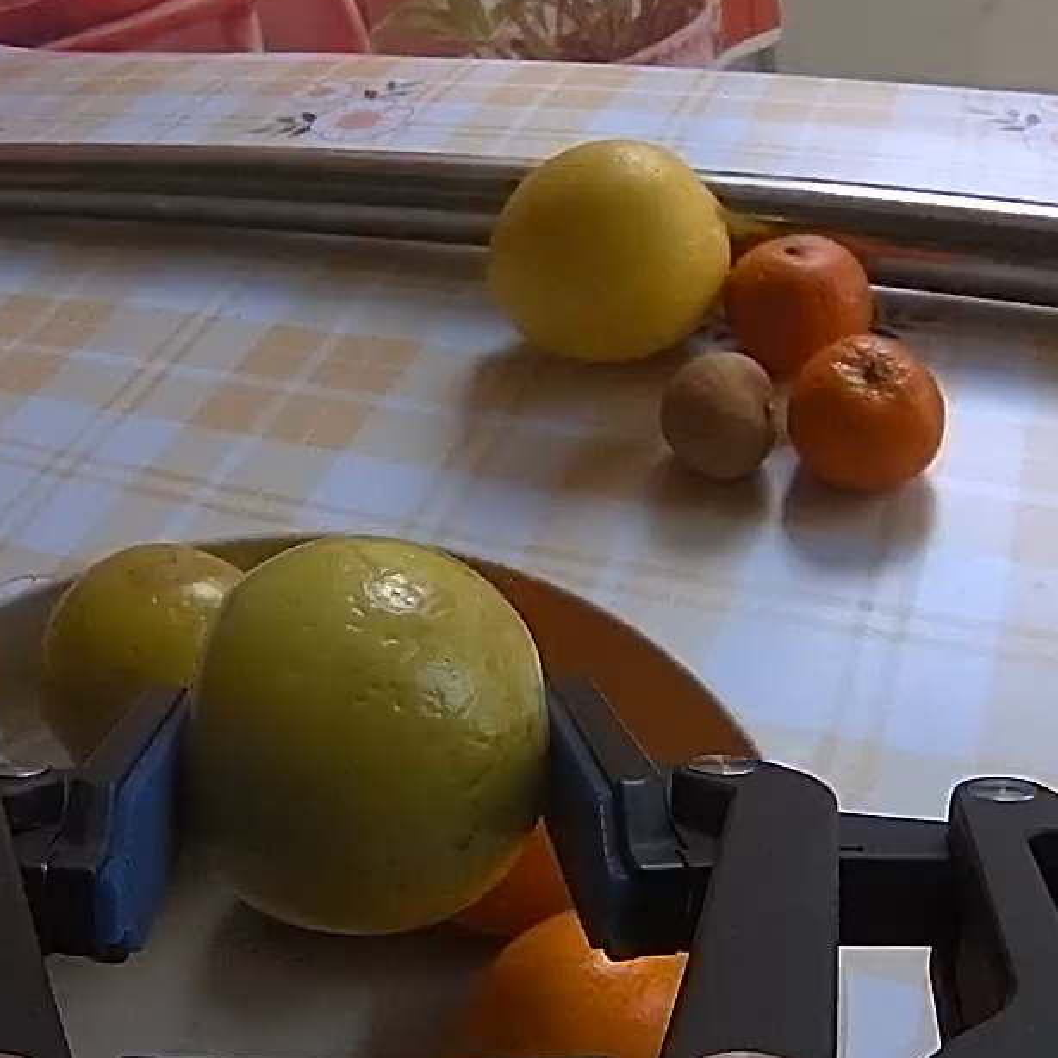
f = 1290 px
If your gaze crosses the photo side to side and lands on the large green orange seen at column 364, row 729 earlier than the tangerine seen at column 862, row 404, which edge is it heading toward, left or right?
Answer:
Right
From the camera's view, would pushing the tangerine seen at column 862, row 404 on its right side make it slide toward the large green orange seen at column 364, row 729?
Answer:
Yes
If a second camera were placed far out along the first camera's view direction, facing back at it, which object would it see as closer, the tangerine seen at column 862, row 404 or the large green orange seen at column 364, row 729?
Answer:
The tangerine
To stretch a string straight from the camera to one object, which needs the longer string, the large green orange seen at column 364, row 729 or the tangerine seen at column 862, row 404?
Answer:
The tangerine
